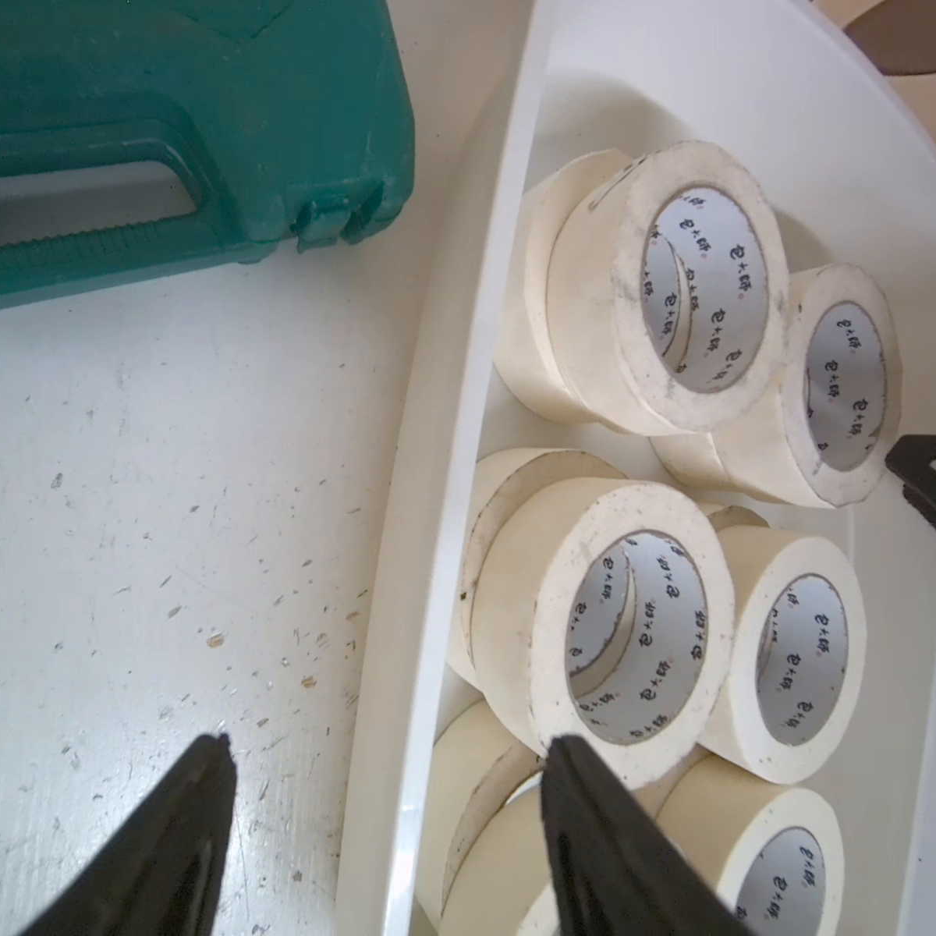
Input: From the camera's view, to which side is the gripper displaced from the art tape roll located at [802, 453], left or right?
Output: left
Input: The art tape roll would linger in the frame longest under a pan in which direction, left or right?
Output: right
